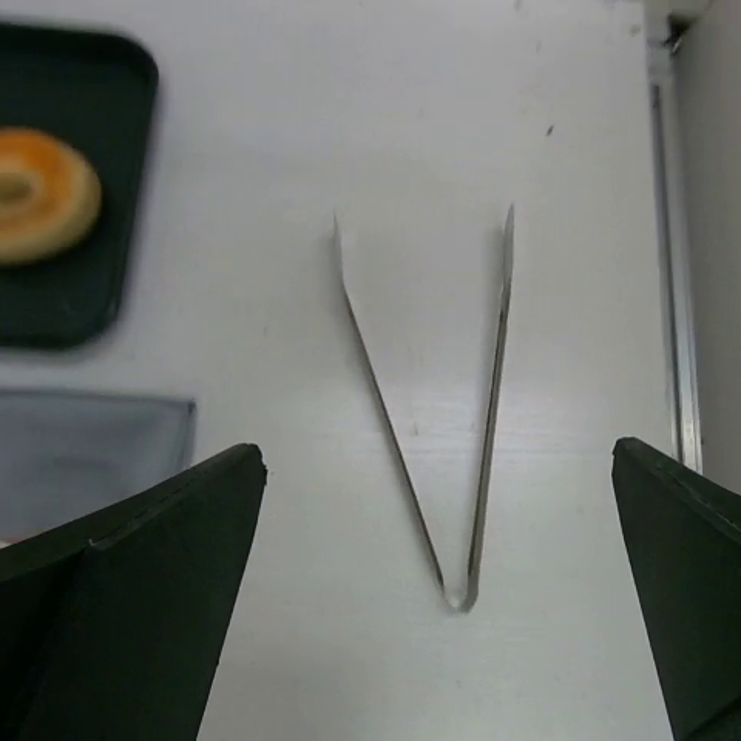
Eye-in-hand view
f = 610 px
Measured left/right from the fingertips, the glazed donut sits 267 mm left.
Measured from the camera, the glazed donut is 386 mm away.
